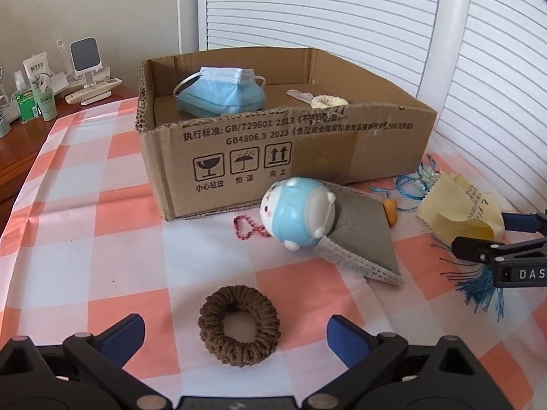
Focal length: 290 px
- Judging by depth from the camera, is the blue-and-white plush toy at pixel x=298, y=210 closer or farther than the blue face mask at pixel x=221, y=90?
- closer
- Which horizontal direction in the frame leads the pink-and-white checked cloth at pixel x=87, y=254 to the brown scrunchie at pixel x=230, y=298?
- right
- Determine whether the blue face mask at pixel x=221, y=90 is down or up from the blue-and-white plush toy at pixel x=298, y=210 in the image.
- up
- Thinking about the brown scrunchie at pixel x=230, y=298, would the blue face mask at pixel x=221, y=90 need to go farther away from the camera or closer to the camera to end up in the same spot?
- closer
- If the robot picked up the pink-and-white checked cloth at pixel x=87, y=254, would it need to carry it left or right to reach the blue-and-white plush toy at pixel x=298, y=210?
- right
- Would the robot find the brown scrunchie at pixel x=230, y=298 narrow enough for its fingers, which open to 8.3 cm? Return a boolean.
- true
